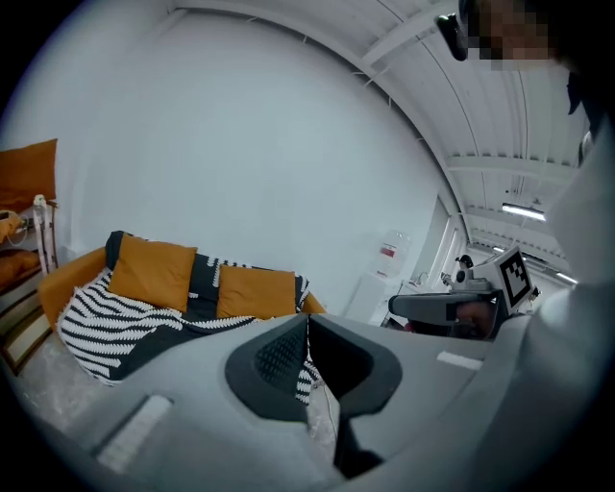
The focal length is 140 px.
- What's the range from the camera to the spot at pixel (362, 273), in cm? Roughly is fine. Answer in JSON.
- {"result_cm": 149}
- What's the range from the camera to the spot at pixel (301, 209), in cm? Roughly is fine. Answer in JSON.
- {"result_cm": 107}
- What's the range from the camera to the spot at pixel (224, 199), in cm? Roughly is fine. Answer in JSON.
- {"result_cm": 83}
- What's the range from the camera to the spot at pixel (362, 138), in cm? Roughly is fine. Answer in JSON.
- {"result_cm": 114}
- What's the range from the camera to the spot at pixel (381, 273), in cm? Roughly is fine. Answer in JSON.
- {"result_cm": 131}
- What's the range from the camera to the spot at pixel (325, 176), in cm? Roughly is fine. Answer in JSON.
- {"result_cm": 108}
